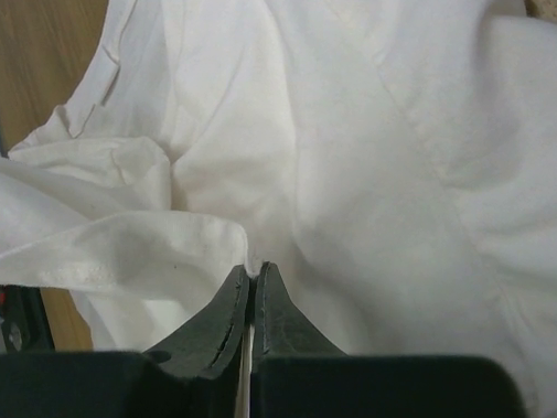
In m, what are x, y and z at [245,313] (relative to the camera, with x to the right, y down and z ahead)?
(-0.007, 0.024, 0.098)

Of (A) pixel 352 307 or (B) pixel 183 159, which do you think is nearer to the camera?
(A) pixel 352 307

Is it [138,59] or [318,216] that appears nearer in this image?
[318,216]

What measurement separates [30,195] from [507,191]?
157 millimetres

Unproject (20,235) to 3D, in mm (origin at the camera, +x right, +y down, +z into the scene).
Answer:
(-92, 9, 152)

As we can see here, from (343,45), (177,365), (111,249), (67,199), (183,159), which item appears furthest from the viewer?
(183,159)

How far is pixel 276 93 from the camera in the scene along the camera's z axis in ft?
0.540

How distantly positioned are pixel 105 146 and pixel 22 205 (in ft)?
0.304

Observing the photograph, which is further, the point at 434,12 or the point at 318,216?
the point at 318,216

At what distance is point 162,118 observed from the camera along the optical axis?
21.8cm

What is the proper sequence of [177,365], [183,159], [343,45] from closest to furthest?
[177,365], [343,45], [183,159]

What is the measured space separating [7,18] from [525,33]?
0.442 meters

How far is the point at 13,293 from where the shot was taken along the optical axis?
1.392 feet

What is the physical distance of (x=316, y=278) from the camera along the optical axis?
14.9 cm

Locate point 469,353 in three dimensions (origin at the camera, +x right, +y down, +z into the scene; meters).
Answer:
(0.050, 0.038, 0.114)

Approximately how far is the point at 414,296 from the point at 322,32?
3.32 inches

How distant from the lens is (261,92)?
0.553 ft

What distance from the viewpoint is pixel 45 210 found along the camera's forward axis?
0.158 meters

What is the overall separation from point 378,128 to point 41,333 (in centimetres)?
39.3

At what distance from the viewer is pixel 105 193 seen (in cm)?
19.2

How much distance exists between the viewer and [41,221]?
0.155 m

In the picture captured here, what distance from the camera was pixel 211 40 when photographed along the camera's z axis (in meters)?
0.188

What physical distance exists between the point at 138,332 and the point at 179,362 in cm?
17.4
